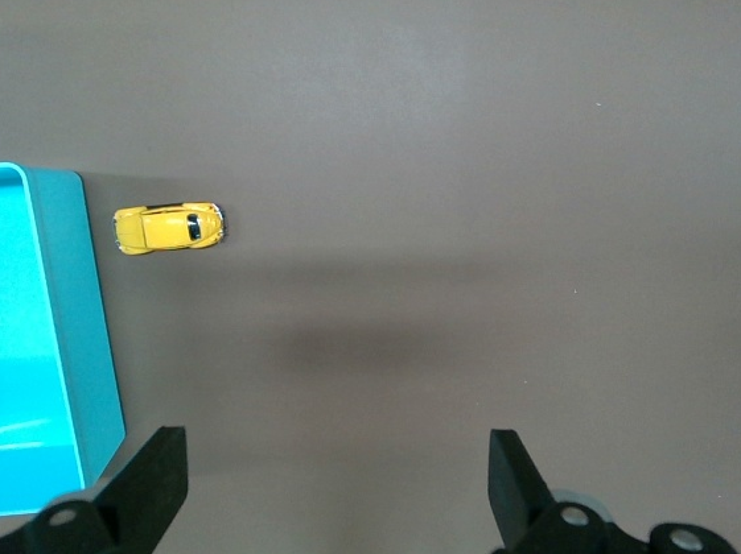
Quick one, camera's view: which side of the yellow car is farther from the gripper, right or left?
Left
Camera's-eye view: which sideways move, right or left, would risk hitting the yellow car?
Left
